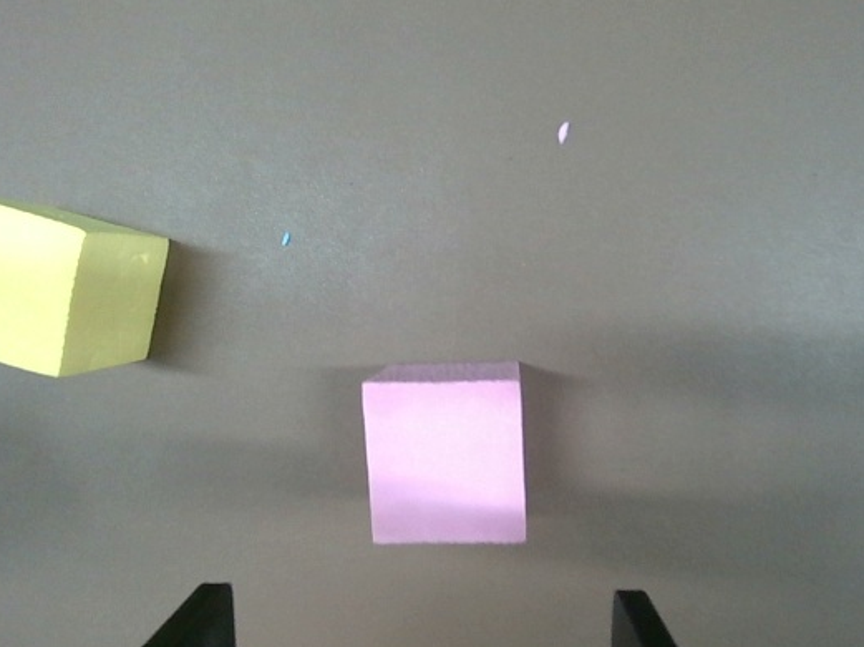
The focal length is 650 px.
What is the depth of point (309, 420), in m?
0.308
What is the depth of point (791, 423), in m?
0.294
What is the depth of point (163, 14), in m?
0.286
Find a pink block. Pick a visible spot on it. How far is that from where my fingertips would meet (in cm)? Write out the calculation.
Where the fingertips would meet: pixel (424, 621), depth ≈ 16.4 cm
Pink block: pixel (443, 422), depth ≈ 24.3 cm
Forward = object depth - fingertip depth = 24.3 - 16.4 = 7.9 cm
Right of the fingertips ≈ 0.2 cm
Down from the fingertips ≈ -4.6 cm
Straight-line distance = sqrt(forward^2 + right^2 + down^2) = sqrt(7.9^2 + 0.2^2 + (-4.6)^2) = 9.1 cm
